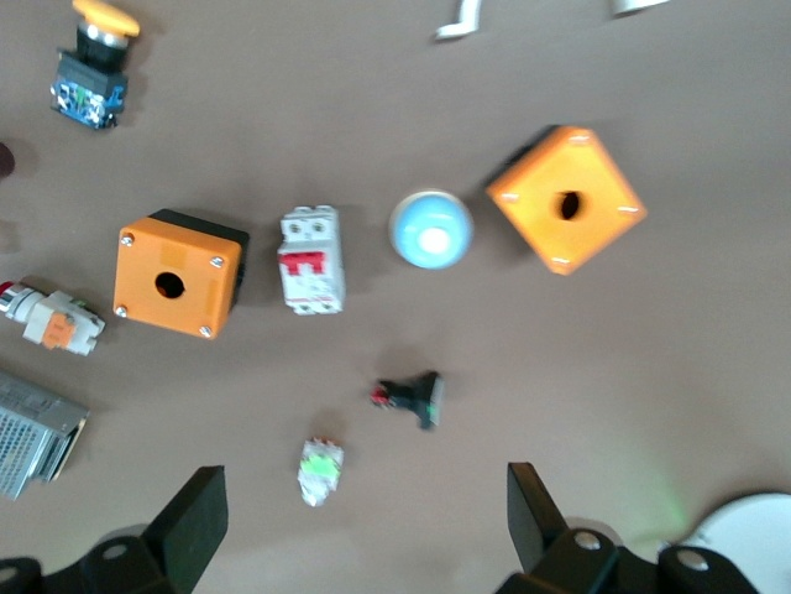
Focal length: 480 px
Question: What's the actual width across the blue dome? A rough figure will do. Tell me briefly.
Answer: Width-wise, the blue dome comes in at 0.06 metres.

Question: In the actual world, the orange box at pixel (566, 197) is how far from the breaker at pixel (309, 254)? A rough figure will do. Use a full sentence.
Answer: The breaker at pixel (309, 254) lies at a distance from the orange box at pixel (566, 197) of about 0.19 metres.

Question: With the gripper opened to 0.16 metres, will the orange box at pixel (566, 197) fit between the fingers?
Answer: yes

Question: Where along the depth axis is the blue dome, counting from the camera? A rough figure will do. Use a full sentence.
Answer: From the lens, the blue dome is about 0.36 metres away.

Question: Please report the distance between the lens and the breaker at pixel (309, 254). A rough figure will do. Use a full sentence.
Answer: In this image, the depth of the breaker at pixel (309, 254) is roughly 0.34 metres.

